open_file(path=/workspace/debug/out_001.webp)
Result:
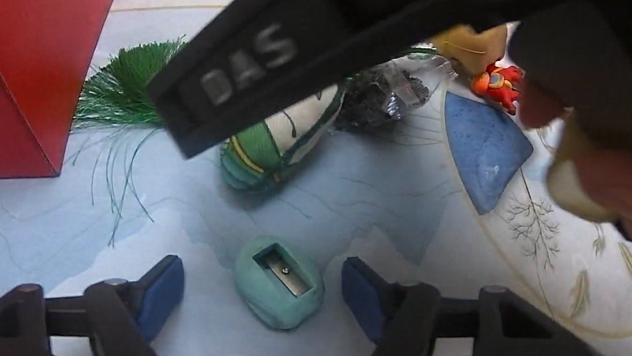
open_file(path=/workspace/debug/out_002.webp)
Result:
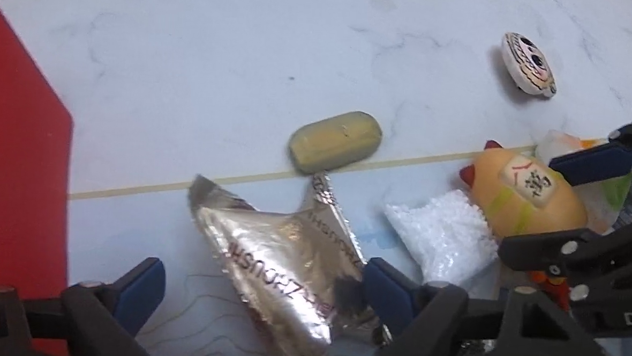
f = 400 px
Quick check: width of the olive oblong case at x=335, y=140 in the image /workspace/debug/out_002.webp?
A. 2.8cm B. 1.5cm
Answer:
A
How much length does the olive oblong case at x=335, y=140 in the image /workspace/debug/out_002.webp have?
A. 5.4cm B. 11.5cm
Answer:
A
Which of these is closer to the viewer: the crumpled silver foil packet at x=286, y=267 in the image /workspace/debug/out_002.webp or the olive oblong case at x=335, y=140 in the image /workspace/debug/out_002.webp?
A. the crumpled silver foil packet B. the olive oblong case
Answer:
A
